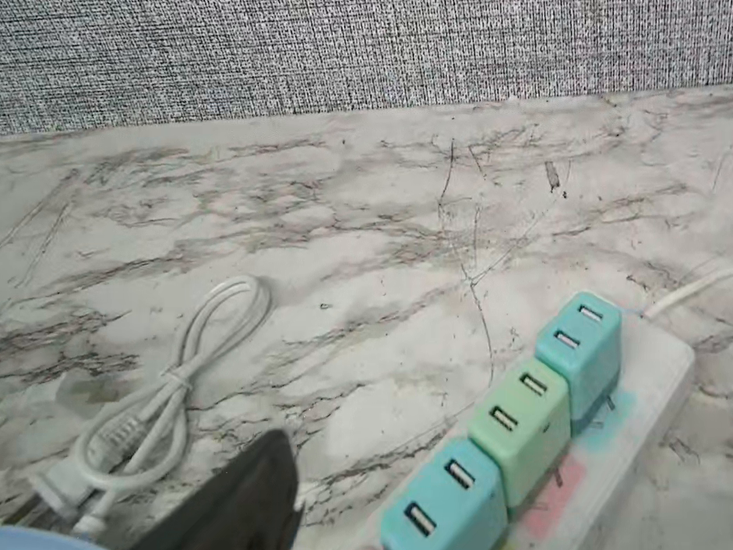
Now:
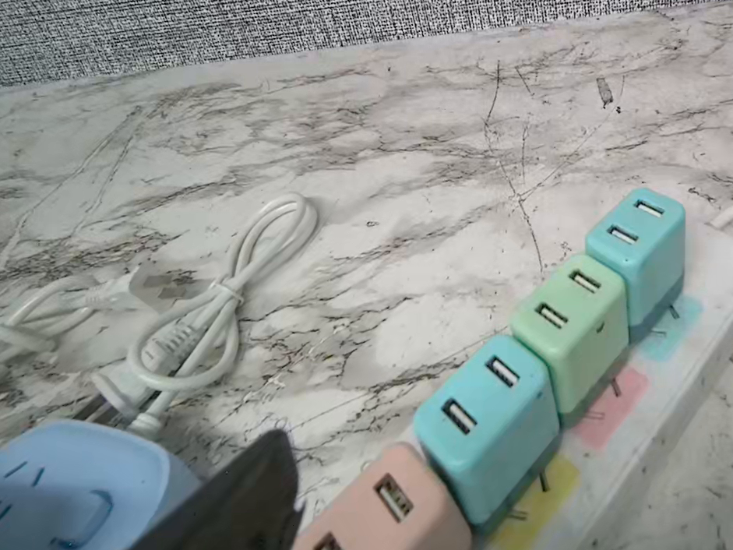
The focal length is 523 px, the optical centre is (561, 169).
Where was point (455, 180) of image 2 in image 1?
[409, 262]
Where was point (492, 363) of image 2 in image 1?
[450, 465]
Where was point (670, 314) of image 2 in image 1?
[607, 405]
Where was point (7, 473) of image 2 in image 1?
out of view
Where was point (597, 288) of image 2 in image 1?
[545, 391]
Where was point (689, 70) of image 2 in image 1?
[629, 158]
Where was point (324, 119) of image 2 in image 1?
[277, 193]
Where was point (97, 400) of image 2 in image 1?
[32, 501]
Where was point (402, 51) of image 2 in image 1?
[357, 123]
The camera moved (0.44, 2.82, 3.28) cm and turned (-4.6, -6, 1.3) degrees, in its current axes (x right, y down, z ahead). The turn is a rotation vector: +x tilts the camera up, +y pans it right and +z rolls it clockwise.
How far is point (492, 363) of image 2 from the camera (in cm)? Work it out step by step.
In image 1: (450, 465)
Lens distortion: small, but non-square pixels can throw off triangulation
Estimated depth ≈ 17.3 cm
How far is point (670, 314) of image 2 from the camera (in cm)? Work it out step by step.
In image 1: (607, 405)
Lens distortion: small, but non-square pixels can throw off triangulation
Estimated depth ≈ 23.0 cm
